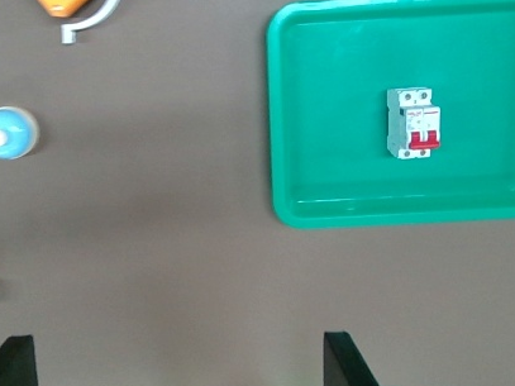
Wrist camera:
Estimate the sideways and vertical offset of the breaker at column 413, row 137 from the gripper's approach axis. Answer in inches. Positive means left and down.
(-9.0, -1.8)
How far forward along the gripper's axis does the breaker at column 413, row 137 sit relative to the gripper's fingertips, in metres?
0.364
